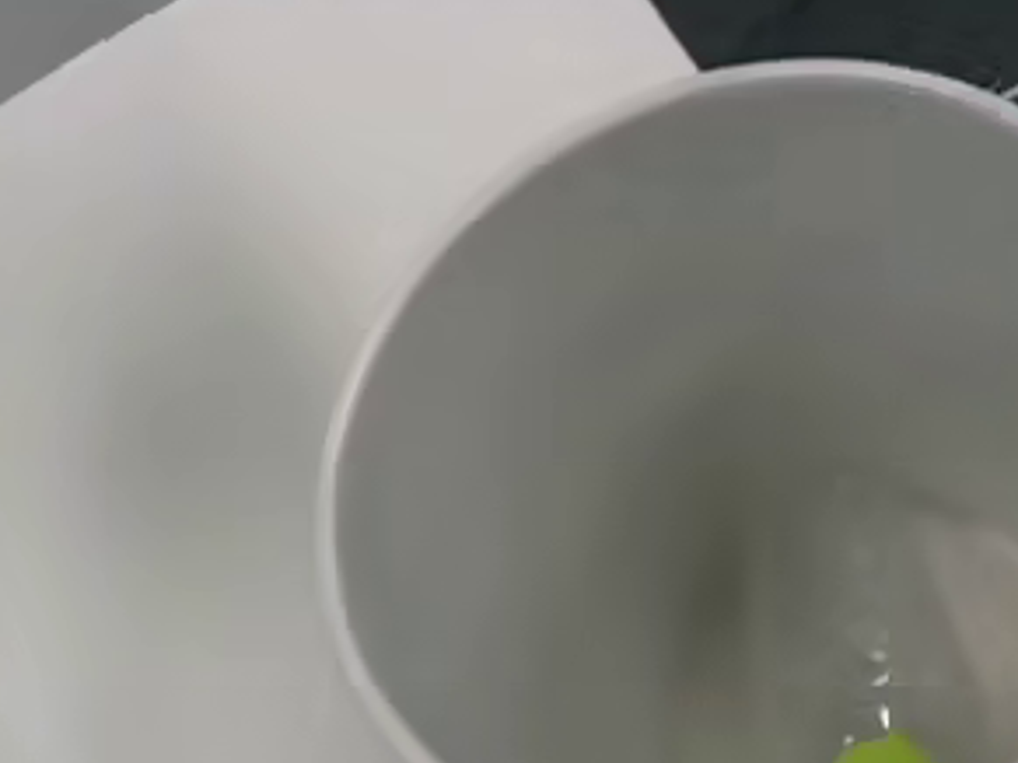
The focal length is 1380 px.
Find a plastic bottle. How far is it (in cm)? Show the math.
Position in the image: (879, 761)
Endpoints: (841, 664), (963, 667)
Size in the image = sqrt((963 - 841)**2 + (667 - 664)**2) = 122 px
Real size ~ 4.5 cm
Distance from the camera = focal length * real size / size in the image = 1380 * 4.5 / 122 = 50.9 cm
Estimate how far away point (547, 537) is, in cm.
42.6
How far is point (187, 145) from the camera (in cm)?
74.8
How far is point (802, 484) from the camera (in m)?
0.510
